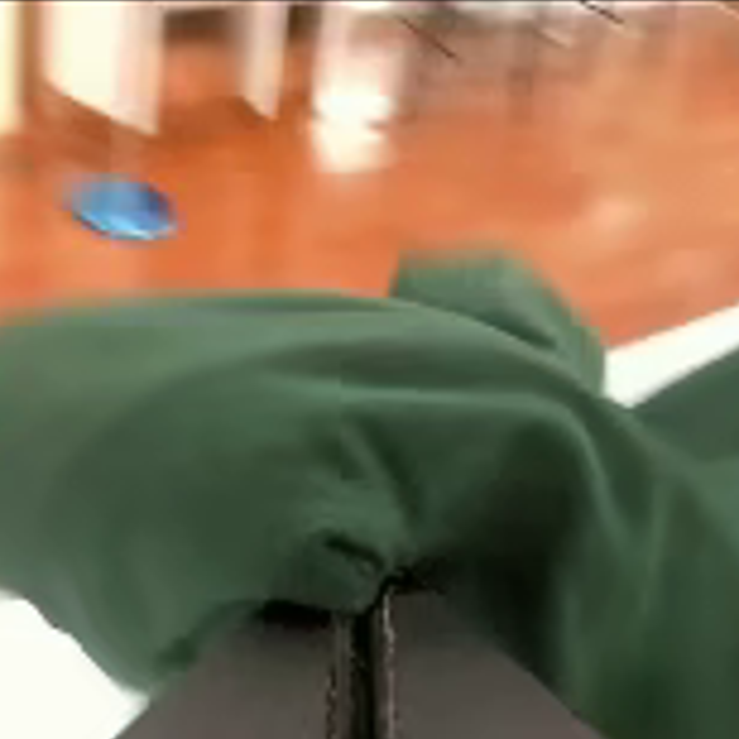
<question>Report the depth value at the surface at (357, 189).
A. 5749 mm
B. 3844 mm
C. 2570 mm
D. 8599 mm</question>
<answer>C</answer>
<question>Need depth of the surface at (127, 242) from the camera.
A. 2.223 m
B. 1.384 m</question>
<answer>A</answer>
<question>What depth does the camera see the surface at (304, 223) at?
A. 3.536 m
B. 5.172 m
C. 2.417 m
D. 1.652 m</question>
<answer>C</answer>
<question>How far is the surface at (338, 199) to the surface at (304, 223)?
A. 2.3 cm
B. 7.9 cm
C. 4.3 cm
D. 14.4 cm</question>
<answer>D</answer>
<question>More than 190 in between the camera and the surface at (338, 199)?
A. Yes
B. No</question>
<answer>B</answer>
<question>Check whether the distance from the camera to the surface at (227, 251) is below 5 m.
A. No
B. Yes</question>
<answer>B</answer>
